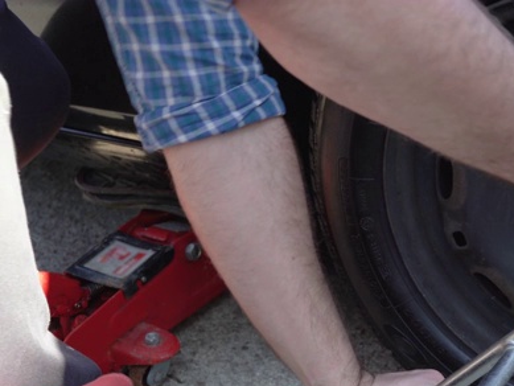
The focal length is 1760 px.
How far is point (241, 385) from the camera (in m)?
1.75
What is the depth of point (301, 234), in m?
1.45
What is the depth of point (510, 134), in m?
1.19
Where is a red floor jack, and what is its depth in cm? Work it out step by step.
Position in the image: (132, 296)
Edges: (79, 350), (193, 233)
Apparent span = sqrt((193 - 79)^2 + (350 - 233)^2) = 163 px
Actual span: about 16.1 cm
Distance from the camera = focal length * actual span / apparent span = 1760 * 16.1 / 163 = 173.8 cm
